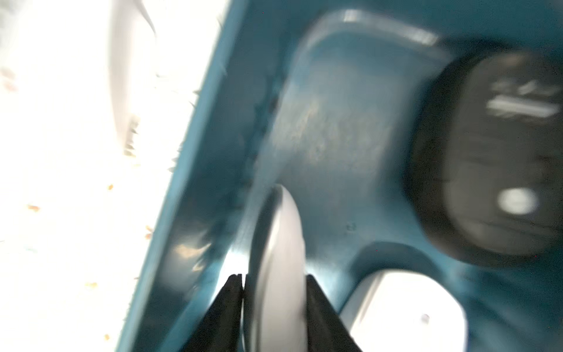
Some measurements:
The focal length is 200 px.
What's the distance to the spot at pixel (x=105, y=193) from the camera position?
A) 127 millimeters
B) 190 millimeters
A) 127 millimeters
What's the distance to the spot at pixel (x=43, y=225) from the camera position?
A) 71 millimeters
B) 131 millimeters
B) 131 millimeters
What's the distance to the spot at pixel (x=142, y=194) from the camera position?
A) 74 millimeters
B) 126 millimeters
B) 126 millimeters
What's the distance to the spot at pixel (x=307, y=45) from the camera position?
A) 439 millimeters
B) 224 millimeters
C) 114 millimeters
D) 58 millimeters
C) 114 millimeters
